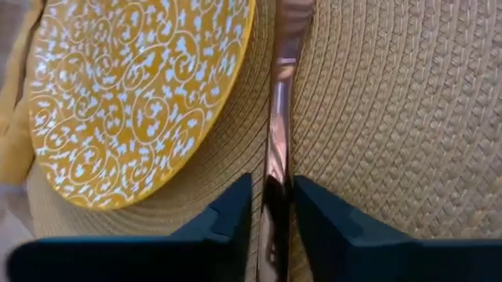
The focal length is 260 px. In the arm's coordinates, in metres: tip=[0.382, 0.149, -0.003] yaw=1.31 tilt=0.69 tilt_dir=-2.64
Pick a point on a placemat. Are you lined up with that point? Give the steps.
Placemat: at (376, 117)
Spot straight below the gripper: (275, 185)
Error right in the picture: about 0.041 m
Error up in the picture: about 0.026 m
Picture right, in the arm's axes = (cos(yaw), sin(yaw)) = (cos(1.31), sin(1.31)) = (0.258, 0.966)
Picture up, in the arm's axes = (-sin(yaw), cos(yaw)) = (-0.966, 0.258)
Move = error right * picture right + error up * picture up = 0.041 * (0.258, 0.966) + 0.026 * (-0.966, 0.258) = (-0.015, 0.046) m
Target = tip + move = (0.382, 0.149) + (-0.015, 0.046) = (0.367, 0.195) m
Distance to move = sqrt((-0.015)^2 + 0.046^2) = 0.048 m
Lined up (within 0.02 m)? 0.048 >= 0.02, so no
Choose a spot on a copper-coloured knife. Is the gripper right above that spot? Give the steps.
Copper-coloured knife: at (280, 133)
Spot straight below the gripper: (275, 185)
Error right in the picture: about 0.005 m
Error up in the picture: about 0.021 m
Picture right, in the arm's axes = (cos(yaw), sin(yaw)) = (cos(1.31), sin(1.31)) = (0.258, 0.966)
Picture up, in the arm's axes = (-sin(yaw), cos(yaw)) = (-0.966, 0.258)
Move = error right * picture right + error up * picture up = 0.005 * (0.258, 0.966) + 0.021 * (-0.966, 0.258) = (-0.019, 0.010) m
Target = tip + move = (0.382, 0.149) + (-0.019, 0.010) = (0.363, 0.159) m
Distance to move = sqrt((-0.019)^2 + 0.010^2) = 0.021 m
Lined up (within 0.02 m)? 0.021 >= 0.02, so no
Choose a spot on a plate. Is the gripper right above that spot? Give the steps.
Plate: at (134, 87)
Spot straight below the gripper: (275, 185)
Error right in the picture: about -0.097 m
Error up in the picture: about 0.059 m
Picture right, in the arm's axes = (cos(yaw), sin(yaw)) = (cos(1.31), sin(1.31)) = (0.258, 0.966)
Picture up, in the arm's axes = (-sin(yaw), cos(yaw)) = (-0.966, 0.258)
Move = error right * picture right + error up * picture up = -0.097 * (0.258, 0.966) + 0.059 * (-0.966, 0.258) = (-0.082, -0.078) m
Target = tip + move = (0.382, 0.149) + (-0.082, -0.078) = (0.300, 0.071) m
Distance to move = sqrt((-0.082)^2 + (-0.078)^2) = 0.113 m
Lined up (within 0.02 m)? 0.113 >= 0.02, so no
